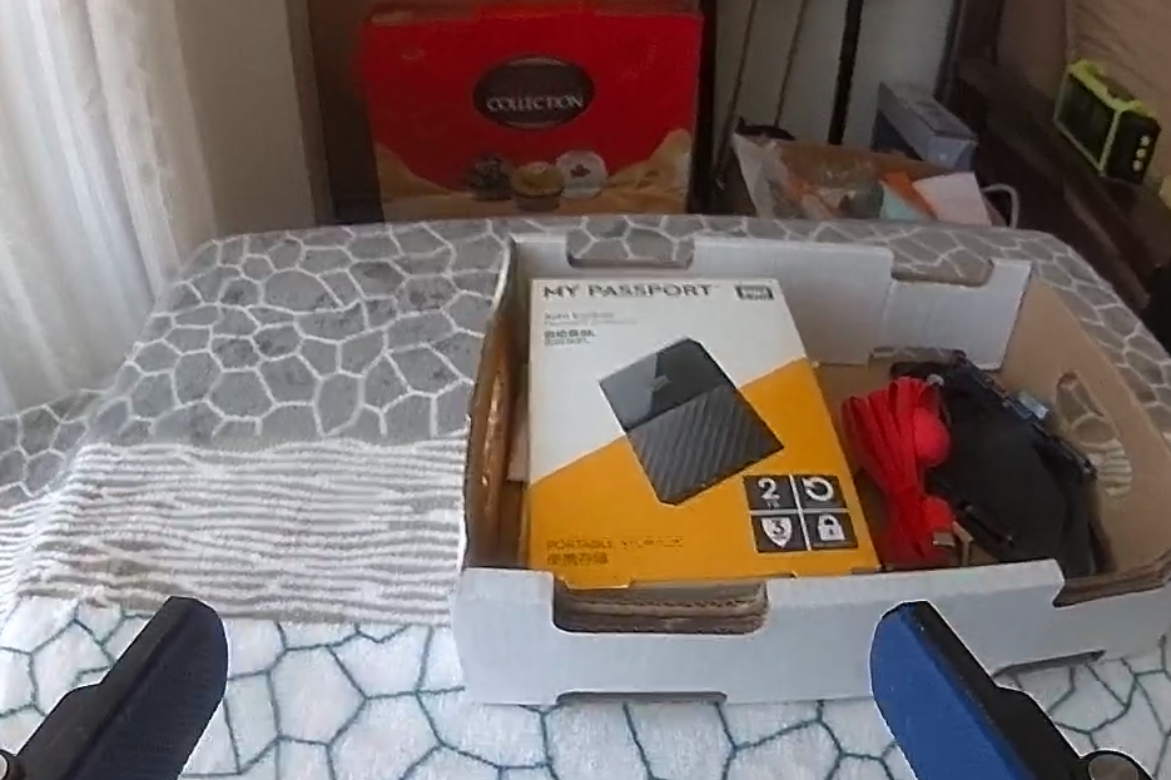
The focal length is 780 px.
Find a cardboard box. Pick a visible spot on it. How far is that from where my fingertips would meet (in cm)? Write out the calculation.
Where the fingertips would meet: at (546, 589), depth ~ 13.1 cm
Cardboard box: at (681, 452), depth ~ 23.7 cm
Ahead = object depth - fingertip depth = 23.7 - 13.1 = 10.6 cm
Right of the fingertips ~ 4.2 cm
Down from the fingertips ~ -1.5 cm
Total distance = sqrt(ahead**2 + right**2 + down**2) = sqrt(10.6**2 + 4.2**2 + (-1.5)**2) = 11.5 cm
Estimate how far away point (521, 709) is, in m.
0.226
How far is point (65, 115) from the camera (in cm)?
38.4
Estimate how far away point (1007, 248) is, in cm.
45.3
